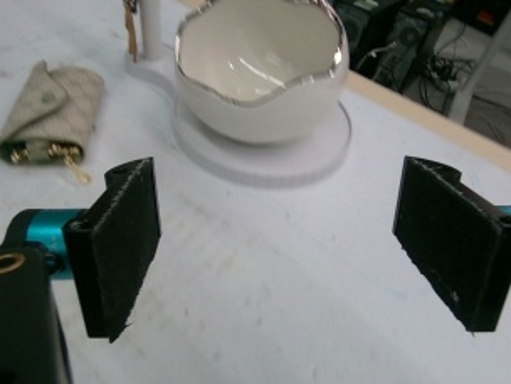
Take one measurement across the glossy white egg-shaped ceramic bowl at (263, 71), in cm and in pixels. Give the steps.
Real span ≈ 12.2 cm
Edges: (175, 72), (345, 72)
Span in the image = 345 - 175 = 170 px
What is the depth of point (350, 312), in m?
0.23
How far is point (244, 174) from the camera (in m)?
0.29
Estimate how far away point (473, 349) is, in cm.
22.4
